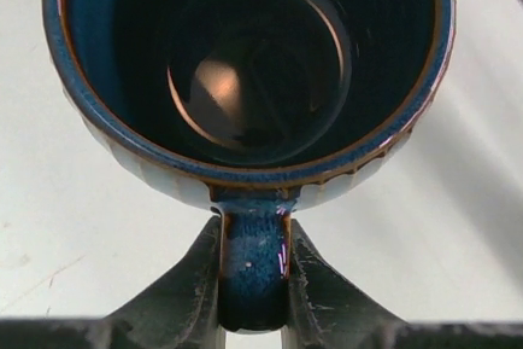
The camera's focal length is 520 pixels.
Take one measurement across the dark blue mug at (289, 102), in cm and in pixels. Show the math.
True size: about 6.8 cm
Edge pixels: (72, 102), (429, 102)
Size in pixels = 429 - 72 = 357 px
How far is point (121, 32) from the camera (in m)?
0.127
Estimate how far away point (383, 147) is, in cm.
9.9
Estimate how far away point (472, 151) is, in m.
0.596
